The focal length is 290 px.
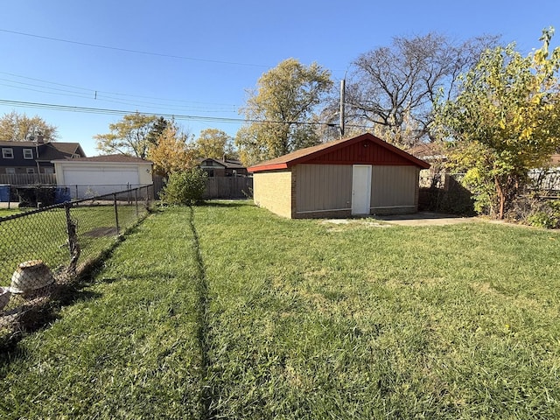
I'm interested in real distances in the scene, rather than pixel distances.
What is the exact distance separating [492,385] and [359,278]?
2.10 metres

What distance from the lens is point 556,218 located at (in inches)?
322

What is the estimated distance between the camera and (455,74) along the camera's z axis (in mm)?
24516

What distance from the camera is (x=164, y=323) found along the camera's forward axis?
2869 millimetres

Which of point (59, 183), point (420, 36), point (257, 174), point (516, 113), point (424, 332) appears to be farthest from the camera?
point (420, 36)

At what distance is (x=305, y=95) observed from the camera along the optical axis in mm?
25828

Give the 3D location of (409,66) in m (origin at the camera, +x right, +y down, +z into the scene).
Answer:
(11.28, -12.50, 24.98)

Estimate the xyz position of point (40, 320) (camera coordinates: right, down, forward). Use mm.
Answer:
(-2411, 1115, 2898)

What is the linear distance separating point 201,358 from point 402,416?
4.99 feet

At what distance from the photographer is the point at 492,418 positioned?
72.0 inches

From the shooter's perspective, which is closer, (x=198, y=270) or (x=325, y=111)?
(x=198, y=270)

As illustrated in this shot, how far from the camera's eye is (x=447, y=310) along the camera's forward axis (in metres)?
3.20

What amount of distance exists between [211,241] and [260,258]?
174 centimetres

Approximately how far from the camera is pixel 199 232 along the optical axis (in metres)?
7.48

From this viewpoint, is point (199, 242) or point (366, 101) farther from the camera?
point (366, 101)

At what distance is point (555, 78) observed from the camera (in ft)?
25.1

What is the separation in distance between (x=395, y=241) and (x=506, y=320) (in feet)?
11.3

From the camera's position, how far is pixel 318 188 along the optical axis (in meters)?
10.2

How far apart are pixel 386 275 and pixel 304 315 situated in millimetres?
1788

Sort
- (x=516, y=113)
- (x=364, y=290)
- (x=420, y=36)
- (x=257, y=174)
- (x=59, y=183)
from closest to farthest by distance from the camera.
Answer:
(x=364, y=290) < (x=516, y=113) < (x=257, y=174) < (x=59, y=183) < (x=420, y=36)

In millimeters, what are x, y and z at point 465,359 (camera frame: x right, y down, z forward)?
(1532, 1229, 2371)

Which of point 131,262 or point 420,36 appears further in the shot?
point 420,36

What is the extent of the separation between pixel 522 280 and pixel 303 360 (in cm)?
365
